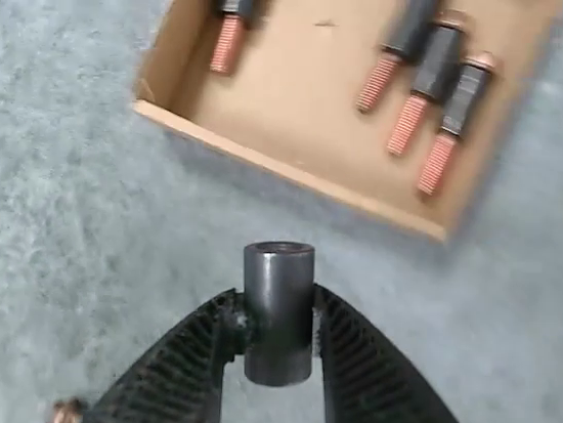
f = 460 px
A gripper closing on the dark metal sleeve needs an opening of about 1.8 cm.
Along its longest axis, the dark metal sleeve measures 3.9 cm.
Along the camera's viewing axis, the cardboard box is 21.2 cm out.
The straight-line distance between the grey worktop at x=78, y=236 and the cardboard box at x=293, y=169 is 12.2 cm.
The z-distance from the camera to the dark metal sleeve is 12.3 cm.
